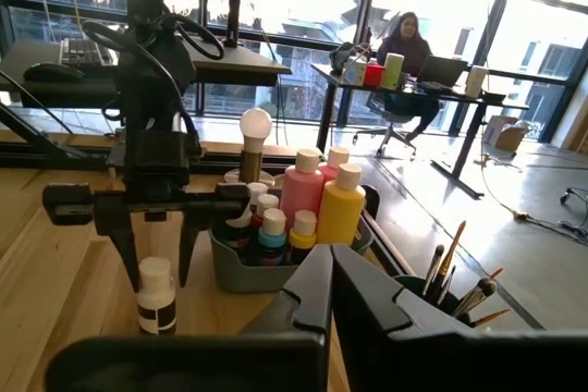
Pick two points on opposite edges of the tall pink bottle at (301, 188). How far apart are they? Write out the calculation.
True size: about 5.0 cm
Edge pixels: (282, 185), (322, 192)
Size in pixels = sqrt((322 - 282)^2 + (192 - 185)^2) = 41 px
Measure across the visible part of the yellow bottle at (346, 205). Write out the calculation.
True size: about 4.9 cm
Edge pixels: (321, 200), (361, 208)
Size in pixels = sqrt((361 - 321)^2 + (208 - 200)^2) = 41 px
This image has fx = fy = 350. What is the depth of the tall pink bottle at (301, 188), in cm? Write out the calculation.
Distance = focal length * true size / size in pixels = 350 * 5.0 / 41 = 42.7 cm
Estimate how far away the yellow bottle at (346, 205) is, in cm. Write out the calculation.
Distance = focal length * true size / size in pixels = 350 * 4.9 / 41 = 41.8 cm
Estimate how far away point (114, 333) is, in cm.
35.8
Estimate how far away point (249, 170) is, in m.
0.660
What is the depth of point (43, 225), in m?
0.488
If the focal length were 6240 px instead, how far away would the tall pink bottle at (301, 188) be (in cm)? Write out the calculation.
Distance = focal length * true size / size in pixels = 6240 * 5.0 / 41 = 761.0 cm
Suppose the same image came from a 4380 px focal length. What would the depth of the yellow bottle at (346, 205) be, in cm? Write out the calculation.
Distance = focal length * true size / size in pixels = 4380 * 4.9 / 41 = 523.5 cm
